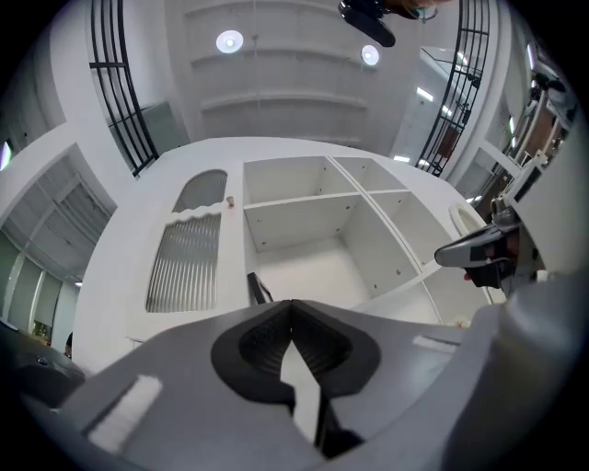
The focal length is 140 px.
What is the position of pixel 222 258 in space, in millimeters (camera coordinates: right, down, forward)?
(-145, 53, 264)

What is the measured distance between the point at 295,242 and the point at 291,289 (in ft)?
0.622

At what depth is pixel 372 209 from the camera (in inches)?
15.82

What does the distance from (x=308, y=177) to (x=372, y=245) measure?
462mm

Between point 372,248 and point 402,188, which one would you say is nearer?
point 372,248

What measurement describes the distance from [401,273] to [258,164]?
67.3 centimetres

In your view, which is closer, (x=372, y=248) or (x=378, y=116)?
(x=372, y=248)

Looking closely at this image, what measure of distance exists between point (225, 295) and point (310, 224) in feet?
1.200

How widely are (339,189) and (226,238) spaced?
0.489 metres

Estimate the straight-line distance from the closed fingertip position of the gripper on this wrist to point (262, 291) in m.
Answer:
0.168

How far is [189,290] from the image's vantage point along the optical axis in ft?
0.756

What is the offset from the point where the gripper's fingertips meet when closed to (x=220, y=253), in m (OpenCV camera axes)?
(-0.161, -0.011, 0.162)

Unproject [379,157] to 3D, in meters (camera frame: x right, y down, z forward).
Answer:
(0.993, -0.866, 1.321)

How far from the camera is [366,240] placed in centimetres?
45.5

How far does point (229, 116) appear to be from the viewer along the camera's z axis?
2.635m

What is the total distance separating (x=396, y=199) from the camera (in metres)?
0.503

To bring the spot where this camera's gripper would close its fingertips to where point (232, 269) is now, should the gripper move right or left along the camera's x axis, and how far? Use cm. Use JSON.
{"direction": "left", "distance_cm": 12.6}

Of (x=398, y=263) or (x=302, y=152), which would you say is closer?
(x=398, y=263)

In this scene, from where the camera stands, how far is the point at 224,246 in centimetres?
28.2

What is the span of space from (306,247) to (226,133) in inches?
154.27

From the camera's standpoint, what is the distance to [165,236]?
301mm

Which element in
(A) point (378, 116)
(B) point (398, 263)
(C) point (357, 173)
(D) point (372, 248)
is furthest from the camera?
(A) point (378, 116)

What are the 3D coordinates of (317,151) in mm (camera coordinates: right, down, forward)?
(252, -826, 1265)

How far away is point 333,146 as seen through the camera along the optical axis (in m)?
1.403

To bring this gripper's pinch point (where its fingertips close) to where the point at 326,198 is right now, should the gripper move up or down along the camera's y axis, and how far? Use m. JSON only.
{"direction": "up", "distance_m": 0.163}

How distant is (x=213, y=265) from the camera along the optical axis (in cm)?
26.2

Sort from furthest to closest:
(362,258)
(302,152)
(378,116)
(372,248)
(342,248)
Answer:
(378,116), (302,152), (342,248), (362,258), (372,248)
